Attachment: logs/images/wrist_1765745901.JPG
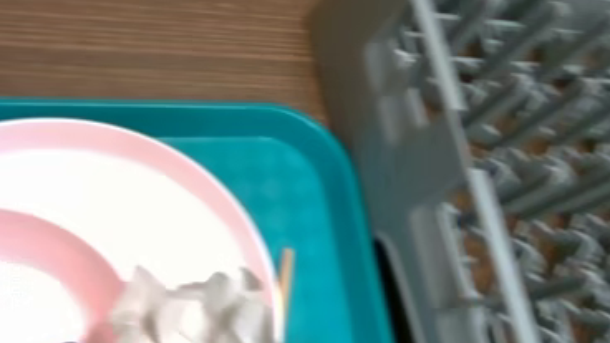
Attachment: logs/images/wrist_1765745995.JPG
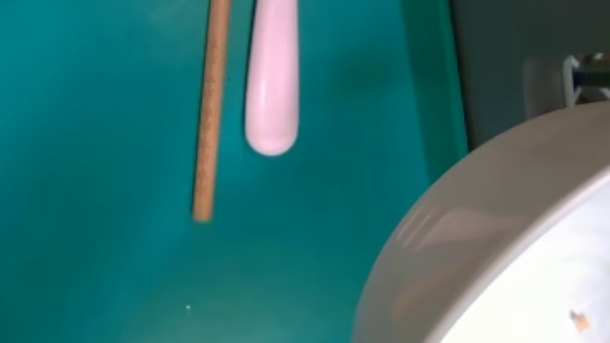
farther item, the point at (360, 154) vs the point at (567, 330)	point at (360, 154)
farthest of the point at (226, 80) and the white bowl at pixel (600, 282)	point at (226, 80)
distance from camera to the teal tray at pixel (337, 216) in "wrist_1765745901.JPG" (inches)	11.9
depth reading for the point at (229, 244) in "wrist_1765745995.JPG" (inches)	9.2
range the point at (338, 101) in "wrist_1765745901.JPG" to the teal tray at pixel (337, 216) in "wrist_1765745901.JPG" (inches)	2.7
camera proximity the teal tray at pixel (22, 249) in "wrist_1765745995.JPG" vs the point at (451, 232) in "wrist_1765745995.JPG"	point at (451, 232) in "wrist_1765745995.JPG"
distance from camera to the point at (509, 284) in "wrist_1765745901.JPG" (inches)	8.3
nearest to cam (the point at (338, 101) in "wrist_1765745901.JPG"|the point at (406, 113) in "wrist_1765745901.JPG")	point at (406, 113) in "wrist_1765745901.JPG"
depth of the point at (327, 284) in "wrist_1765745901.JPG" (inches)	11.4
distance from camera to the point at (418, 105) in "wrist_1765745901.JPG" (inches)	10.1
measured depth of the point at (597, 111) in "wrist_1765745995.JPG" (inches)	3.2
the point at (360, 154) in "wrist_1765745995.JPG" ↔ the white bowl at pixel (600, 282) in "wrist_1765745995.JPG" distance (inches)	5.6
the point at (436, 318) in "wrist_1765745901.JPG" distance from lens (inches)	9.7
